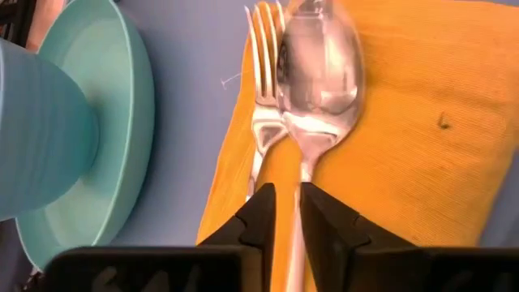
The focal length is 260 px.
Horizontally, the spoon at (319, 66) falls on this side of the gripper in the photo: right
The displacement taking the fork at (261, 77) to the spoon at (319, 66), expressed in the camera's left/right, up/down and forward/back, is 1 in right, 0 in up and 1 in back.
